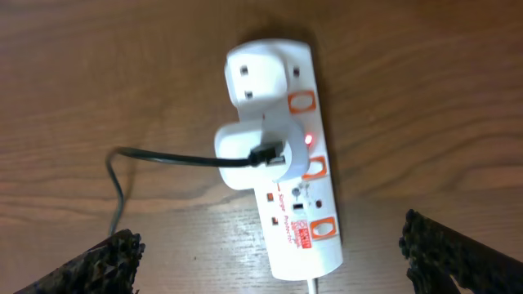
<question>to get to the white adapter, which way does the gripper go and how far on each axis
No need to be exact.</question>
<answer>right by 1 cm, up by 4 cm and forward by 14 cm</answer>
